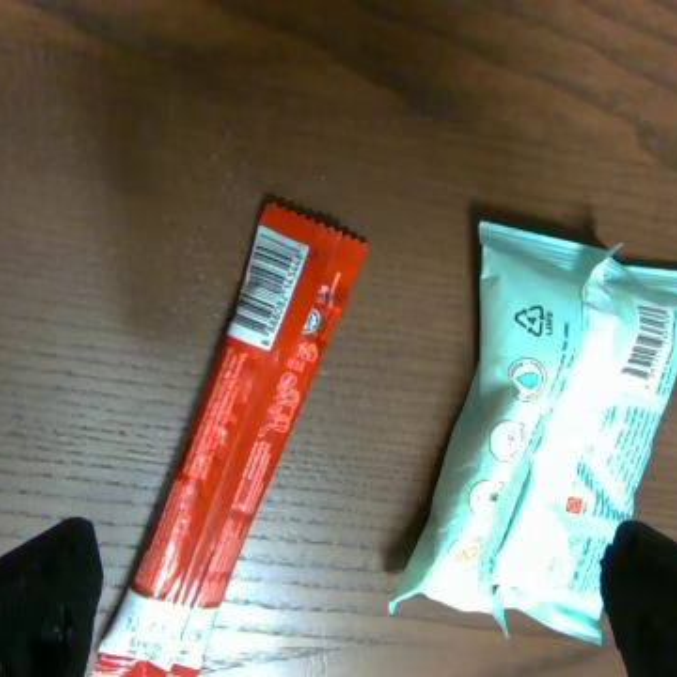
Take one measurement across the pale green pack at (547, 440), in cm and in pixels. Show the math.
Real span ≈ 12.1 cm
Endpoints: (508, 609), (593, 248)
Apparent span = sqrt((593 - 508)^2 + (609 - 248)^2) = 371 px
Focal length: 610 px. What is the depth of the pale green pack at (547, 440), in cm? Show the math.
Distance from the camera = focal length * real span / apparent span = 610 * 12.1 / 371 = 19.9 cm
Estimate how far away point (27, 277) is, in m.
0.171
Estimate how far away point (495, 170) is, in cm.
19.3
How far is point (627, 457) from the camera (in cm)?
20.1
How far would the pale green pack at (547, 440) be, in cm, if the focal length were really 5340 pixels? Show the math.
Distance from the camera = focal length * real span / apparent span = 5340 * 12.1 / 371 = 174.2 cm
